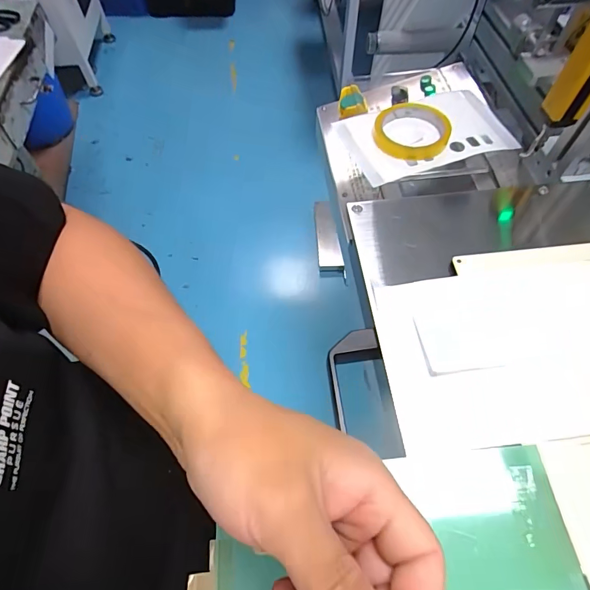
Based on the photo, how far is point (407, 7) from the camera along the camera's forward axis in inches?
60.64

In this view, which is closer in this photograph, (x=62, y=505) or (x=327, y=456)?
(x=327, y=456)

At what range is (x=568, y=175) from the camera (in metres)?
0.489

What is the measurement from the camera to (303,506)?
139mm

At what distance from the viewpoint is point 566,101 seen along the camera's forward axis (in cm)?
39.6

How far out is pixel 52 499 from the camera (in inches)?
9.51

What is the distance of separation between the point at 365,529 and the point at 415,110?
0.531 m

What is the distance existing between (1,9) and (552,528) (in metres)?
1.433

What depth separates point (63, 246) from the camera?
27.7 cm

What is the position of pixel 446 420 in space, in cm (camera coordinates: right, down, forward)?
(10.0, 8.3, 25.8)

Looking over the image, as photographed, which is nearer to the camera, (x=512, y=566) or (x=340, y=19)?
(x=512, y=566)

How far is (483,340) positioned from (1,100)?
1.072 meters

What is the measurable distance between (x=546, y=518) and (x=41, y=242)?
1.164 ft

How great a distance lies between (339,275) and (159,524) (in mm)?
1494

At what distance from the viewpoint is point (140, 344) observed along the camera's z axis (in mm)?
220

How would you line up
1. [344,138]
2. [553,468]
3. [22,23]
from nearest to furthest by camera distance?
[553,468], [344,138], [22,23]

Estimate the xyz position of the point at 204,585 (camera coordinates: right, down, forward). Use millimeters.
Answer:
(-52, 167, 226)

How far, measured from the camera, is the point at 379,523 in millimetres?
155

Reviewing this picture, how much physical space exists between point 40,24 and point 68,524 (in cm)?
129.4

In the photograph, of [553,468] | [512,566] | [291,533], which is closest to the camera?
[291,533]

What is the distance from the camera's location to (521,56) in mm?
563

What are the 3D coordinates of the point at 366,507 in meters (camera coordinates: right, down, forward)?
(0.029, 0.085, 0.156)

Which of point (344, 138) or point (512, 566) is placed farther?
point (344, 138)
